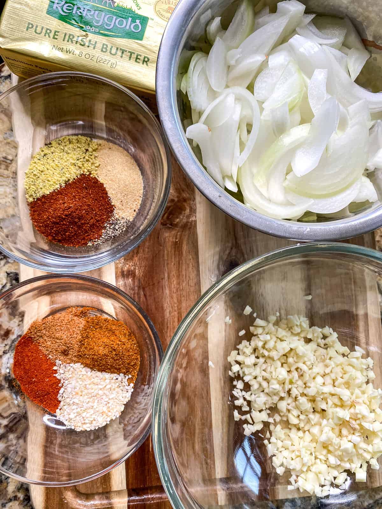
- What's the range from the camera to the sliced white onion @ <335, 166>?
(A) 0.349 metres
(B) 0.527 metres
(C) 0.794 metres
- A
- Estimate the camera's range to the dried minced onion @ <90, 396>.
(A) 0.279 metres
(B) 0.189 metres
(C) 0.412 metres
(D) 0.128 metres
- C
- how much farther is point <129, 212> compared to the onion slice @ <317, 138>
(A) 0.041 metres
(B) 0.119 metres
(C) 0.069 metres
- C
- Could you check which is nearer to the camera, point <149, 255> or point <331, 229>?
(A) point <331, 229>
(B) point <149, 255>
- A
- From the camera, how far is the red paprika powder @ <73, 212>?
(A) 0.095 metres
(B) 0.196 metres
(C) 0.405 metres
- C
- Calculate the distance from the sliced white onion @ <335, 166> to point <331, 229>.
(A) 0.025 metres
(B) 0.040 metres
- B
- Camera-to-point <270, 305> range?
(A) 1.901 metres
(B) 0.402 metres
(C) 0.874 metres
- B
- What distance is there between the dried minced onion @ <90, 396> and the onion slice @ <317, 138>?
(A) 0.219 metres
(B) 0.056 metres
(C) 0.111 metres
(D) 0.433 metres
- A
